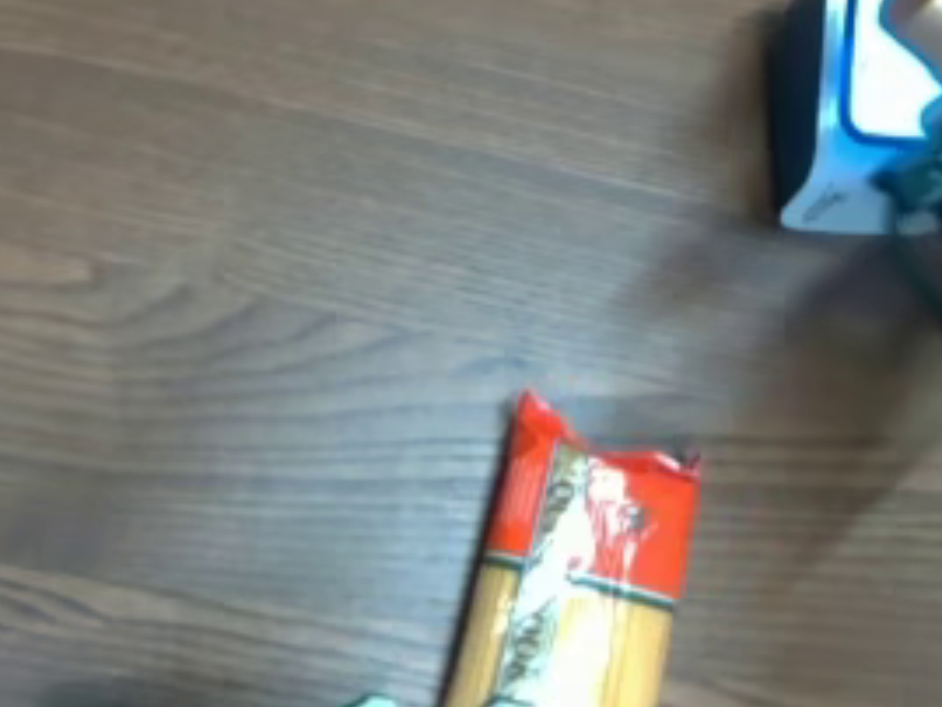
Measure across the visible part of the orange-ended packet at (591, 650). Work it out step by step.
True span ≈ 7.9 cm
Edge pixels: (468, 622), (659, 666)
Apparent span = √((659 - 468)² + (666 - 622)²) = 196 px
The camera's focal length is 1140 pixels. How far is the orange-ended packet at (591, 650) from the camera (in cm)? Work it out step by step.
Depth = focal length · true span / apparent span = 1140 · 7.9 / 196 = 45.9 cm
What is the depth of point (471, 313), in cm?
51.1
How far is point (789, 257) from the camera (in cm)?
56.0
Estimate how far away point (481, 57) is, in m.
0.550
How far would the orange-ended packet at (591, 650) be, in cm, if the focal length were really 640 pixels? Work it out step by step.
Depth = focal length · true span / apparent span = 640 · 7.9 / 196 = 25.8 cm
